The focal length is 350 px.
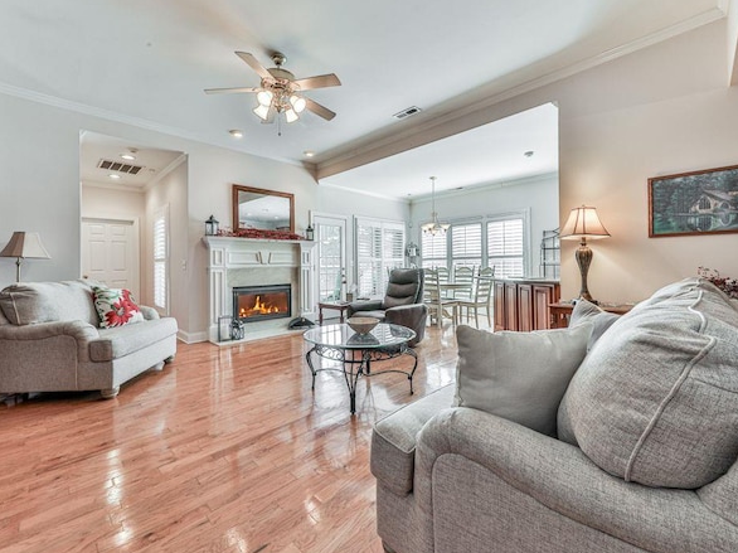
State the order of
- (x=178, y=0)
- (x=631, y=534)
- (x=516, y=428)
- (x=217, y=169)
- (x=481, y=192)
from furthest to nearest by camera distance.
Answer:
(x=481, y=192), (x=217, y=169), (x=178, y=0), (x=516, y=428), (x=631, y=534)

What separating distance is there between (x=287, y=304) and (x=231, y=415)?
10.7ft

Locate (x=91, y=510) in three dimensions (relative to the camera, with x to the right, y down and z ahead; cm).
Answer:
(-123, 104, 156)

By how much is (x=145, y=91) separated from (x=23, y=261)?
213 cm

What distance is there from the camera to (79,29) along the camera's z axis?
255 cm

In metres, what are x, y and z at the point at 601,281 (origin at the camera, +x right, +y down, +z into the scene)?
(2.04, 0.04, 3.15)

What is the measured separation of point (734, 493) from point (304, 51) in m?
3.40

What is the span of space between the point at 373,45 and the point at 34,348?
358cm

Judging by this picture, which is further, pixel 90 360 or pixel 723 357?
pixel 90 360

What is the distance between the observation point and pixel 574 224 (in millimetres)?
3005

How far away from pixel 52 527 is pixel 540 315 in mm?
4447

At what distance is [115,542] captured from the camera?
1383mm

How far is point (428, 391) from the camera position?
2972mm

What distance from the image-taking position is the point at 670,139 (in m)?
2.77

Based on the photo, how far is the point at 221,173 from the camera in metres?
4.95

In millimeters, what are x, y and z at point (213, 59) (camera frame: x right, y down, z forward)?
(-1359, -1889, 2975)

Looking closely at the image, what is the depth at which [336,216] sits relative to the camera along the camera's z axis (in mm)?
6663

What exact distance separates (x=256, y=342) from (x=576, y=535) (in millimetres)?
4426

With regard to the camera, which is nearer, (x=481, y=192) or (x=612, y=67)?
(x=612, y=67)

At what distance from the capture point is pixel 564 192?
10.9 ft

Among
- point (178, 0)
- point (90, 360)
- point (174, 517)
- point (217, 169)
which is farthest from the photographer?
point (217, 169)

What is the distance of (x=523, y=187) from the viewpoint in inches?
261

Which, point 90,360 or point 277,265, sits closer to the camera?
point 90,360
